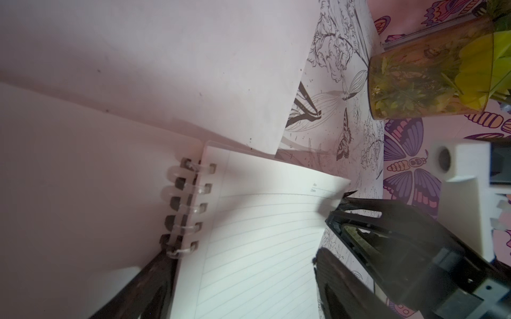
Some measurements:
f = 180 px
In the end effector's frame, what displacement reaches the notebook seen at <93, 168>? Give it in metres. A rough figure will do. left: 0.06; up: 0.05; back: 0.00
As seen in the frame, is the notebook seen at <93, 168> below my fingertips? no
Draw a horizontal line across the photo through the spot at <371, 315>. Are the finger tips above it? yes
